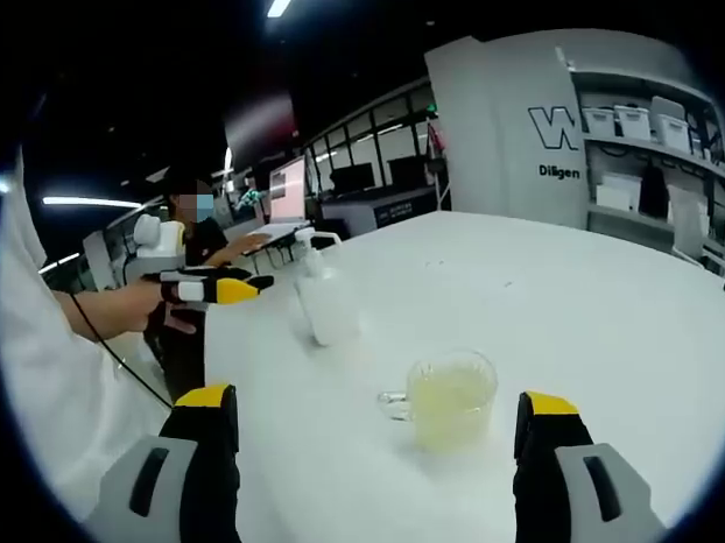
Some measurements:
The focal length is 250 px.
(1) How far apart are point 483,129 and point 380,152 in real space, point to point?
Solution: 1.92 meters
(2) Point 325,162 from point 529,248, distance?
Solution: 4.69 meters
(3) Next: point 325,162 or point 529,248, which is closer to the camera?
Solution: point 529,248
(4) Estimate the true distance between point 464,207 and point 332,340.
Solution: 2.72 meters
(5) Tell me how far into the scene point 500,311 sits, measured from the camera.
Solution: 0.39 meters
